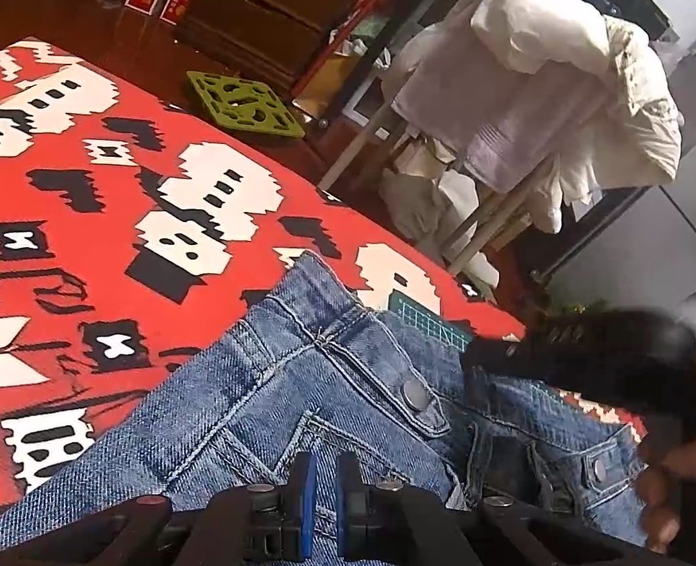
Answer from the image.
[request] Give the range difference of the surface at (337, 253) relative to the surface at (224, 373).
[reply] by 123 millimeters
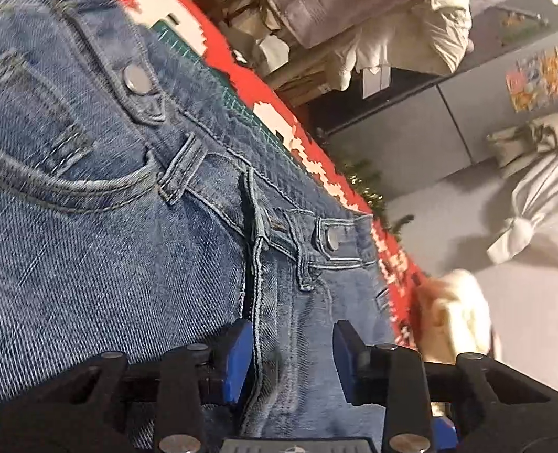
[request] Give the range difference of the surface at (530, 94) relative to the surface at (60, 2).
[reply] by 1261 millimeters
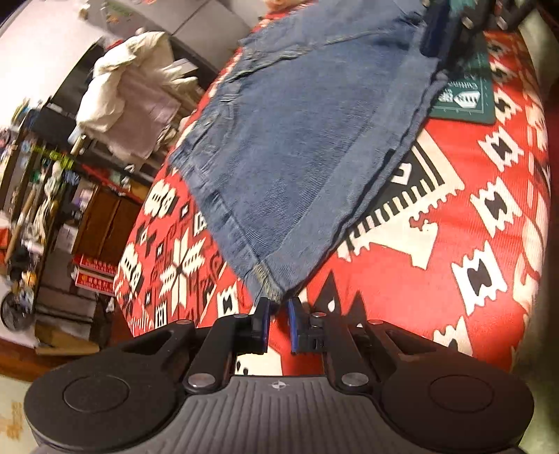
[request] Give the range difference of the surface at (271, 173) relative to the surface at (468, 280).
[reply] by 112 millimeters
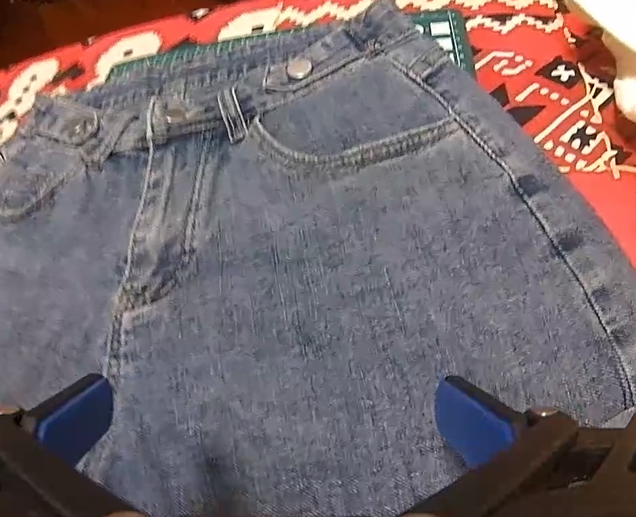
[request] Give the range difference of the surface at (386, 263) relative to the surface at (560, 380).
[reply] by 43 millimeters
